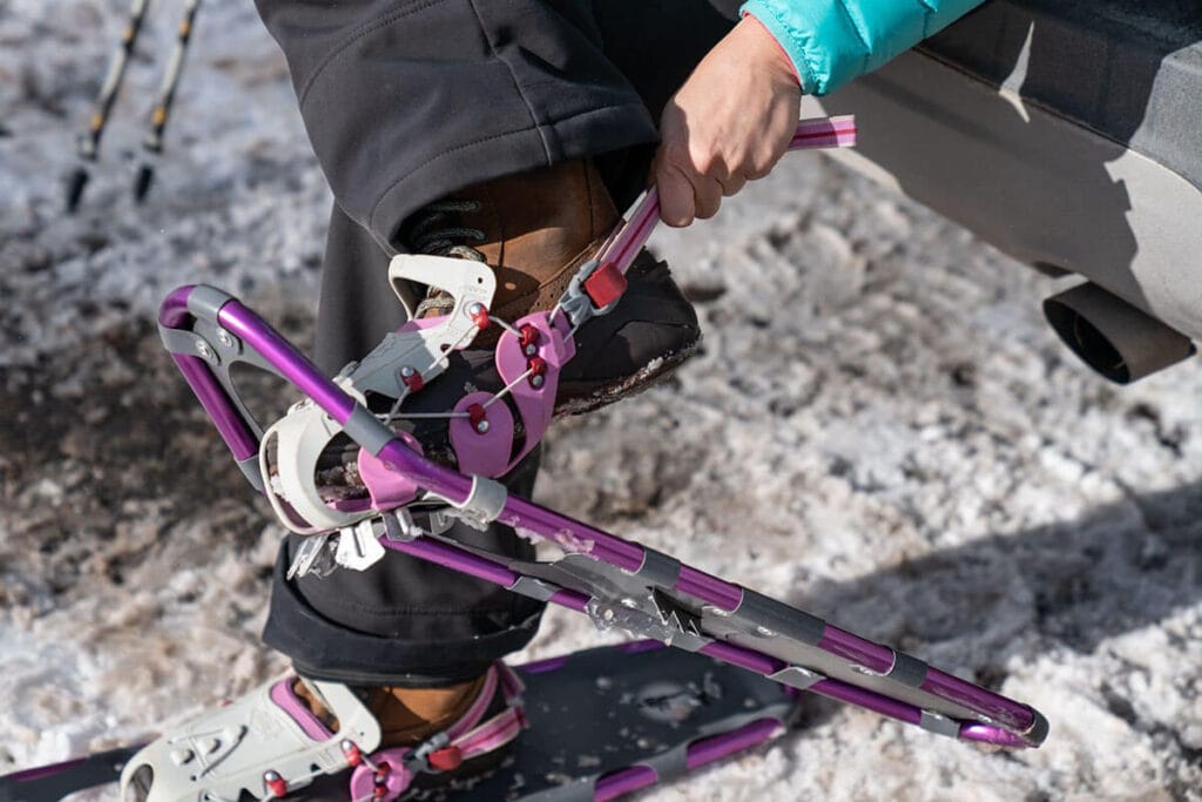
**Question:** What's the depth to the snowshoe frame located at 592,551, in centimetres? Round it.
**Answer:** Approx. 116cm

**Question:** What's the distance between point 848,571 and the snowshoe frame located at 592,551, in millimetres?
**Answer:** Approx. 422mm

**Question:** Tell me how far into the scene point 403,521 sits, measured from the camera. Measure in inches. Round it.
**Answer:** Approx. 43in

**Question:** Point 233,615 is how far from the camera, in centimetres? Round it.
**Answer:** Approx. 150cm

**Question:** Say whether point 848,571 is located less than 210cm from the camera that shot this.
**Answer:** Yes

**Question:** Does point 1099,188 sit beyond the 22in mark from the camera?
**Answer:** Yes

